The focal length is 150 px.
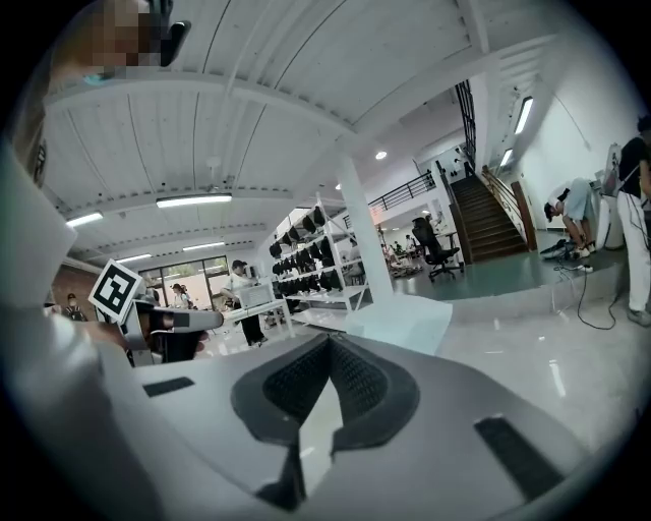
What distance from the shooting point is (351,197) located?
2.105 m

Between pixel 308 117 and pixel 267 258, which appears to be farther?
pixel 267 258

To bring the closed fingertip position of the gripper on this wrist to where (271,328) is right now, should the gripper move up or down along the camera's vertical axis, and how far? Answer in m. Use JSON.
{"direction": "down", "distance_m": 1.552}

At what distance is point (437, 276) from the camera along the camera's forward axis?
2614 millimetres

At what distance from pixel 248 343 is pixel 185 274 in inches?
155.11

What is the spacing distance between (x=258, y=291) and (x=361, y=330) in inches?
67.13

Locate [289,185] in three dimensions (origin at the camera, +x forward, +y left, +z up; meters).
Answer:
(2.999, 0.829, 1.561)

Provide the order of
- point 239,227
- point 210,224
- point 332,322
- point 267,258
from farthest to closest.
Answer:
point 267,258 > point 239,227 > point 210,224 > point 332,322

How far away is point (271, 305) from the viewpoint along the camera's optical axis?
2020mm

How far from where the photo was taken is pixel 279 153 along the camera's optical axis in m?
2.040

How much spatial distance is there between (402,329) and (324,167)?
2.571 metres

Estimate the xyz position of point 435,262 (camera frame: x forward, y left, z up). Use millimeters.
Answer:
(2314, -1809, -31)

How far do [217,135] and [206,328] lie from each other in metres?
2.336

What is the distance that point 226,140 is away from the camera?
147.3 cm

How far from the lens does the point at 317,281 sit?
6.998ft

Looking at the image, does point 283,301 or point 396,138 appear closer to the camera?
point 283,301

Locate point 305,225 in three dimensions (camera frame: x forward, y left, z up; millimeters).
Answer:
(2086, 321, 480)

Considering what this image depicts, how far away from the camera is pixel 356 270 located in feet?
11.168

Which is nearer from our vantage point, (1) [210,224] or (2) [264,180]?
(2) [264,180]

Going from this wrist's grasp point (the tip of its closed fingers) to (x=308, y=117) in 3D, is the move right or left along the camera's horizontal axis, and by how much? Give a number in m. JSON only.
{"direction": "left", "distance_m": 0.224}

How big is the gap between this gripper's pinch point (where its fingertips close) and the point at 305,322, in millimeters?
2933

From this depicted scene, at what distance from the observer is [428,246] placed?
7.669 ft

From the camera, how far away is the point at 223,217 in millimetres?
3359

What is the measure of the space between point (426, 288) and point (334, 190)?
20.378 ft

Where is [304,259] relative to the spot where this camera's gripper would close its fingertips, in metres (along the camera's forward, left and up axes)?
(2.180, 0.357, 0.055)

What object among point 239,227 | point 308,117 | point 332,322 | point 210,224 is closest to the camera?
point 308,117

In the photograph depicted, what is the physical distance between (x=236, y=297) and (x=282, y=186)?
231.9 cm
